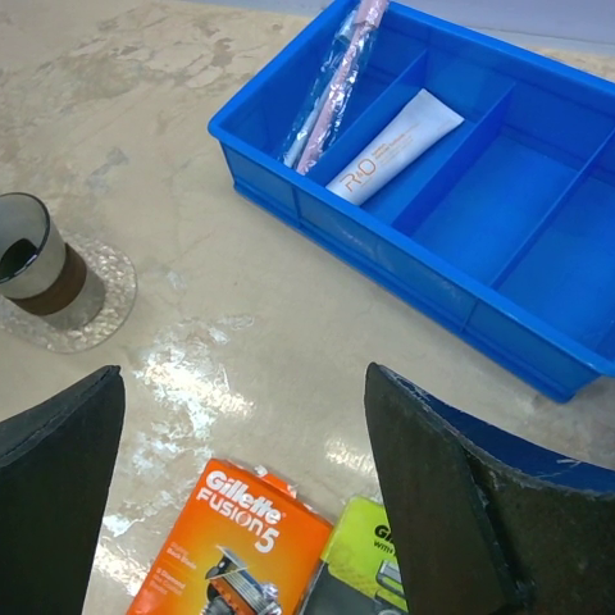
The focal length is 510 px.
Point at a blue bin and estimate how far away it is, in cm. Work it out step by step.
Pixel: (509, 233)
Endpoints: (392, 291), (545, 59)
Span in the image = sqrt((545 - 392)^2 + (291 - 59)^2) = 278 px
Actual span ≈ 20.7 cm
Depth = focal length * actual span / span in the image = 510 * 20.7 / 278 = 38.0 cm
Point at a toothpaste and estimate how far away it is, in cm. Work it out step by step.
Pixel: (426, 121)
Endpoints: (377, 136), (408, 165)
Span in the image = sqrt((408 - 377)^2 + (165 - 136)^2) = 42 px
Actual span ≈ 3.7 cm
Depth = focal length * actual span / span in the image = 510 * 3.7 / 42 = 44.9 cm
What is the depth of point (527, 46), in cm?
50.4
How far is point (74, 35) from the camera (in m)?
0.647
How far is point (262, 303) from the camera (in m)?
0.439
